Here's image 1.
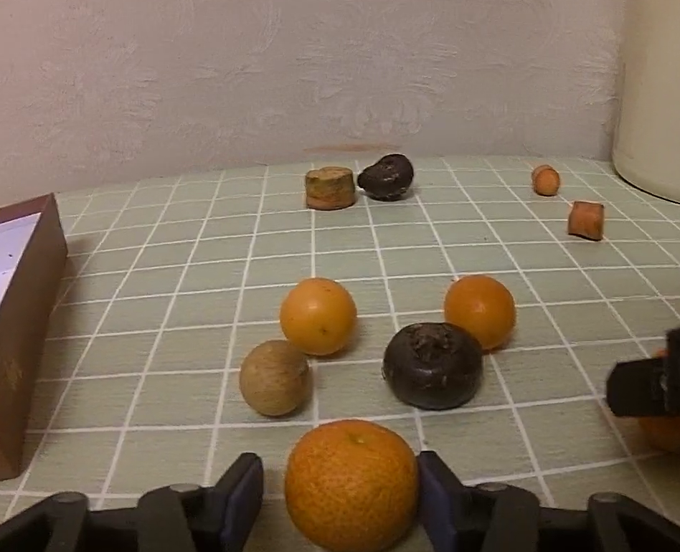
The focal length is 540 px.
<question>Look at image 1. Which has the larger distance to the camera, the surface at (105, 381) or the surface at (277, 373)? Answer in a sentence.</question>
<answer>Depth comparison of the surface at (105, 381) and the surface at (277, 373): the farther is the surface at (105, 381).</answer>
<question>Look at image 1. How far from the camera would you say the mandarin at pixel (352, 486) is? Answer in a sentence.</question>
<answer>The picture puts the mandarin at pixel (352, 486) at a depth of 12.2 centimetres.</answer>
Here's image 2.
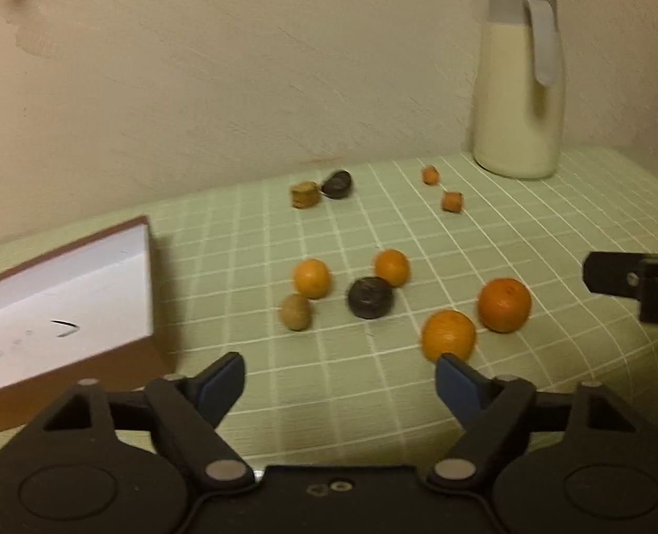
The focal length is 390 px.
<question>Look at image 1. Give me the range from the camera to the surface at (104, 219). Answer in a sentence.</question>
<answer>The distance from the camera to the surface at (104, 219) comes out to 38.8 centimetres.</answer>
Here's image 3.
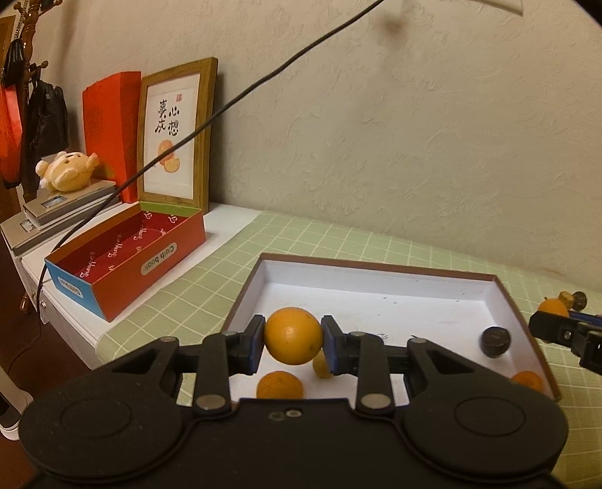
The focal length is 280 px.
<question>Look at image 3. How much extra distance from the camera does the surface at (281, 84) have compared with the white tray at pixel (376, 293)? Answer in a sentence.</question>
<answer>From the camera, the surface at (281, 84) is more distant than the white tray at pixel (376, 293) by 11.8 centimetres.</answer>
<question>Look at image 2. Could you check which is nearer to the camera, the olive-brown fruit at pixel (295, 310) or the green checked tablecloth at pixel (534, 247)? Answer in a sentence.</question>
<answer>Checking the olive-brown fruit at pixel (295, 310) against the green checked tablecloth at pixel (534, 247), the one with less depth is the olive-brown fruit.</answer>
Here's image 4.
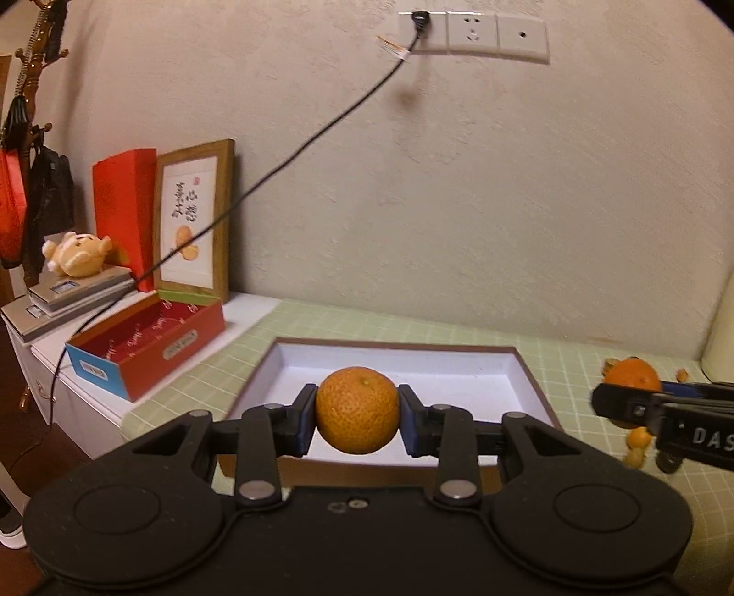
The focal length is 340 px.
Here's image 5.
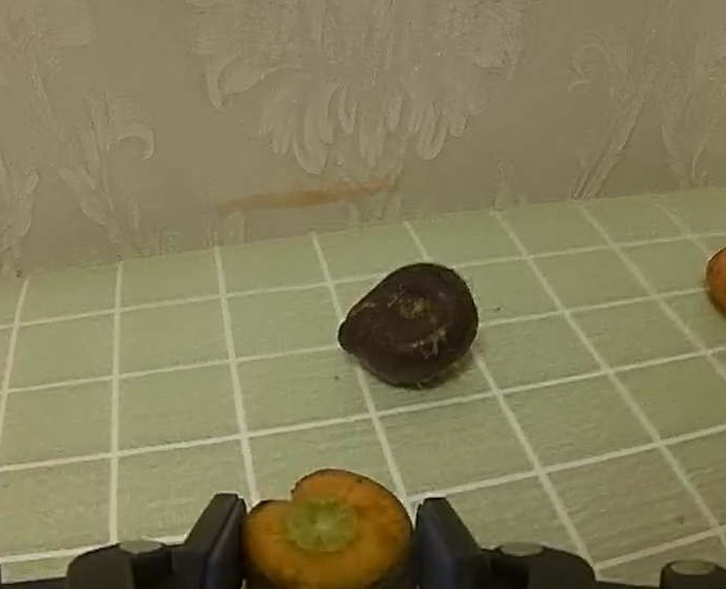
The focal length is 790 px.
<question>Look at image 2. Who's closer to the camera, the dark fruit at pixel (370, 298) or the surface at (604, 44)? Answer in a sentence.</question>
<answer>Of the dark fruit at pixel (370, 298) and the surface at (604, 44), the shallower in depth is the dark fruit at pixel (370, 298).</answer>
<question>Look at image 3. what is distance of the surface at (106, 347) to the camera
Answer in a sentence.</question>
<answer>Relative to the camera, the surface at (106, 347) sits at a depth of 25.8 centimetres.</answer>
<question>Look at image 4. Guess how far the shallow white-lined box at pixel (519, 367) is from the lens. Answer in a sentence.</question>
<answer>Along the camera's viewing axis, the shallow white-lined box at pixel (519, 367) is 40.4 centimetres out.</answer>
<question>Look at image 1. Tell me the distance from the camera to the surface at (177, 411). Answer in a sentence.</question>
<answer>The distance from the camera to the surface at (177, 411) is 20.1 centimetres.</answer>
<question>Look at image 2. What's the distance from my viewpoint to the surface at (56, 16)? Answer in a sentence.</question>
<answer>Measured from the camera, the surface at (56, 16) is 36.5 centimetres away.</answer>
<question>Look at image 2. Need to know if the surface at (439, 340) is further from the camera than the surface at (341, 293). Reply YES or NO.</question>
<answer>NO</answer>
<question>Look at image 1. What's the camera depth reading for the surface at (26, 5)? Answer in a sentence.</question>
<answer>The surface at (26, 5) is at a depth of 39.2 centimetres.</answer>
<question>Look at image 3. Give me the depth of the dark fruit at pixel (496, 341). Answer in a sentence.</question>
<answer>The dark fruit at pixel (496, 341) lies at roughly 24.6 centimetres from the camera.</answer>
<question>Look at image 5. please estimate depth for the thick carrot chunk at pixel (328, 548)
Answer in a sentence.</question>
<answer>The thick carrot chunk at pixel (328, 548) is at a depth of 13.3 centimetres.</answer>
